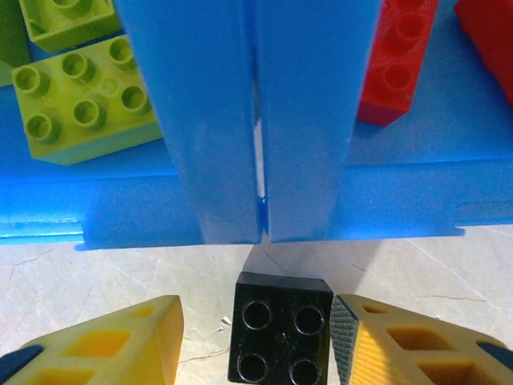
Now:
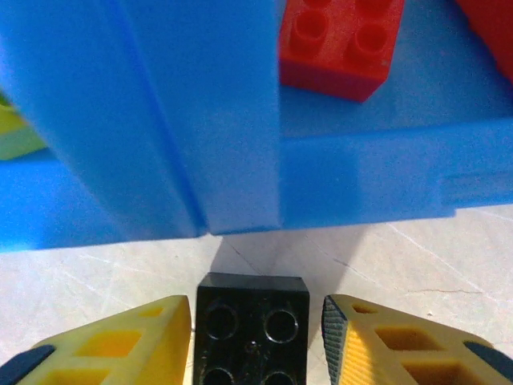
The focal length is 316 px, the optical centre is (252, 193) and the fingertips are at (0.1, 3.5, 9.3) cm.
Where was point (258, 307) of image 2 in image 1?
[288, 304]
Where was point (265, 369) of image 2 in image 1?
[293, 357]
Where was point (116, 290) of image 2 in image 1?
[158, 283]
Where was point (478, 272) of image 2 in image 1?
[483, 282]
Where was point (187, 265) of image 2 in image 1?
[222, 264]
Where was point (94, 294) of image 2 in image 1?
[139, 286]
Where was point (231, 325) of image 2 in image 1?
[265, 317]
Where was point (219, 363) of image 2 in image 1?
[252, 350]
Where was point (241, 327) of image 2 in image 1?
[274, 320]
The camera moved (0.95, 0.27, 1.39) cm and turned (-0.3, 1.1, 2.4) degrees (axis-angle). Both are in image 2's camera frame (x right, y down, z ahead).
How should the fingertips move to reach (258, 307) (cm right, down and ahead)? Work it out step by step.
In image 1: (288, 304)
Lens distortion: small
Without the rotation = (288, 304) rotated by (0.3, -1.1, -2.4) degrees = (286, 300)
Disparity in x = 286 - 258 = 28 px
Pixels from centre = 286 - 252 = 34 px
Depth = (focal length * move right - pixels from centre * move ahead) / disparity = (316 * 0.95 - 34 * 1.39) / 28 = (300.2 - 47.26) / 28 = 252.94 / 28 = 9.0 cm
Right of the camera = (x - centre x) * depth / focal length = (258 - 252) * 9.0 / 316 = 0.2 cm
Down from the camera = (y - centre y) * depth / focal length = (307 - 193) * 9.0 / 316 = 3.2 cm
Offset = (right, down, depth) - fingertips = (0.2, 3.2, 9.0) - (0.1, 3.5, 9.3) = (0.1, -0.3, -0.3) cm
Would closing now pinch that exact spot? yes
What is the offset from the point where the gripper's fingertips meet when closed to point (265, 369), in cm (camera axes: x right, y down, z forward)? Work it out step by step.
In image 1: (293, 357)
Lens distortion: small
Without the rotation = (293, 357) rotated by (0.3, -1.1, -2.4) degrees = (294, 353)
Disparity in x = 294 - 265 = 29 px
Pixels from centre = 294 - 252 = 42 px
Depth = (focal length * move right - pixels from centre * move ahead) / disparity = (316 * 0.95 - 42 * 1.39) / 29 = (300.2 - 58.38) / 29 = 241.82 / 29 = 8.3 cm
Right of the camera = (x - centre x) * depth / focal length = (265 - 252) * 8.3 / 316 = 0.3 cm
Down from the camera = (y - centre y) * depth / focal length = (369 - 193) * 8.3 / 316 = 4.6 cm
Offset = (right, down, depth) - fingertips = (0.3, 4.6, 8.3) - (0.1, 3.5, 9.3) = (0.2, 1.1, -1.0) cm
Would closing now pinch that exact spot? yes
